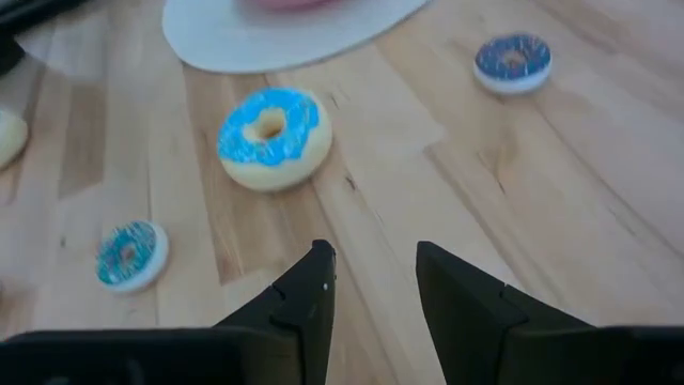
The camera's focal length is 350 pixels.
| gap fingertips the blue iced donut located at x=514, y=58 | 8 inches |
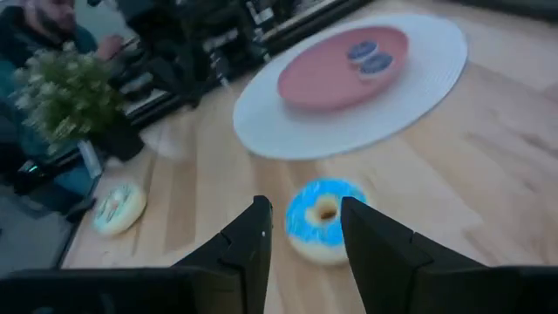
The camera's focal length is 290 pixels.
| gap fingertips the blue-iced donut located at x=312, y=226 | 5 inches |
